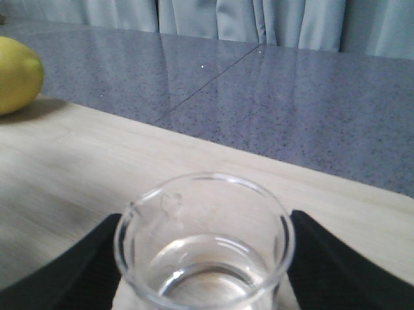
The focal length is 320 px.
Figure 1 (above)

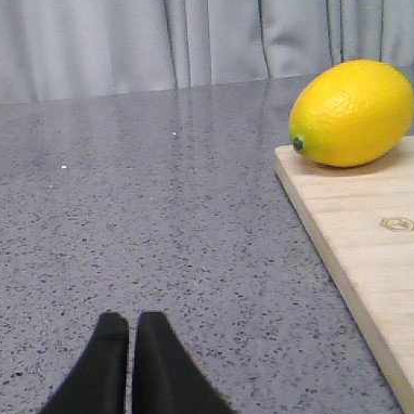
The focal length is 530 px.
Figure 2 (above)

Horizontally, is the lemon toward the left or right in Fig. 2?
right

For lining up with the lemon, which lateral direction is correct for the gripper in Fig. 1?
left

